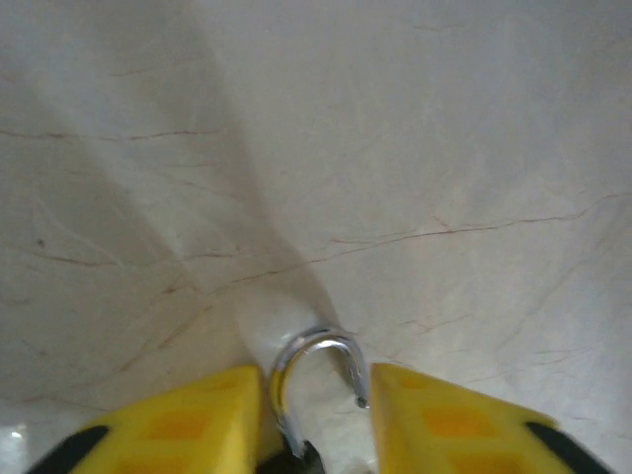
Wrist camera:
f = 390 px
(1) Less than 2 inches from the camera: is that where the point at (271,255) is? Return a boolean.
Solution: False
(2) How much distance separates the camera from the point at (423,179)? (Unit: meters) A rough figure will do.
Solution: 0.10 meters
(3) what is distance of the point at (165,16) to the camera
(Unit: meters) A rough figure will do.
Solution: 0.07 meters
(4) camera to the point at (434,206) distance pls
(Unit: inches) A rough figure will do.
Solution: 4 inches
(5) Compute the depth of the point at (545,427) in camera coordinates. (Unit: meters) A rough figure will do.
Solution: 0.06 meters
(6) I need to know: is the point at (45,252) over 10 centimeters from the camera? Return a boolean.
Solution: False
